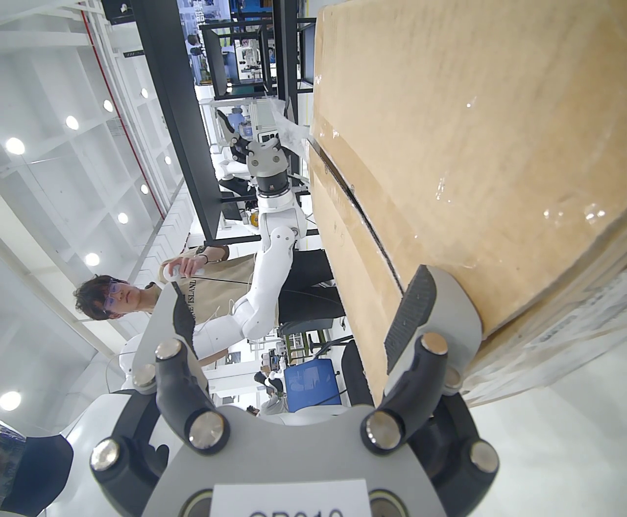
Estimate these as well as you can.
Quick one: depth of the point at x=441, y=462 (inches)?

Seen from the camera, the point at x=441, y=462 lies at a depth of 2.4 inches.

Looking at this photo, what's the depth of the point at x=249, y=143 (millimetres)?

The estimated depth of the point at x=249, y=143 from the camera is 424 millimetres.

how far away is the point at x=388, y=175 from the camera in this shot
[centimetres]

The point at x=388, y=175 has a depth from the camera of 13.2 centimetres.

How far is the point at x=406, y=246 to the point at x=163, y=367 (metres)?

The estimated distance from the point at x=163, y=367 to the point at x=406, y=246 is 0.115 metres.

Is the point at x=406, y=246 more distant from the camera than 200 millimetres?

no

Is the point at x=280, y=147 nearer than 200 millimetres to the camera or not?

no

